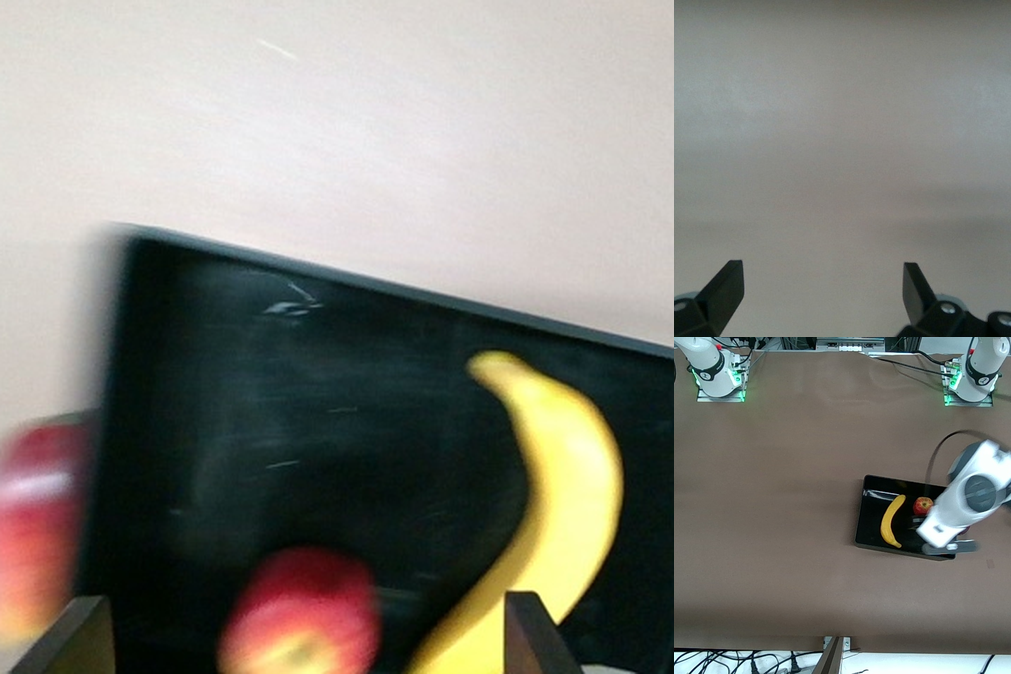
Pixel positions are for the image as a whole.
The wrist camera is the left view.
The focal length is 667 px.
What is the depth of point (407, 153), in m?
0.324
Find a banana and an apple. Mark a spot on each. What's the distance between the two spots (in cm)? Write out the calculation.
Banana: pixel (539, 524), depth ~ 33.6 cm
Apple: pixel (299, 636), depth ~ 30.6 cm
Gap in the image plane ~ 12.7 cm
Depth gap = 33.6 - 30.6 = 3.0 cm
Total distance = sqrt(gap in the image plane**2 + depth gap**2) = sqrt(12.7**2 + 3.0**2) = 13.0 cm
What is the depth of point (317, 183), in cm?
32.8
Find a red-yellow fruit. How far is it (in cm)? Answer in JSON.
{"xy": [21, 528], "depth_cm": 31.1}
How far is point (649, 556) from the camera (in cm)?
36.5
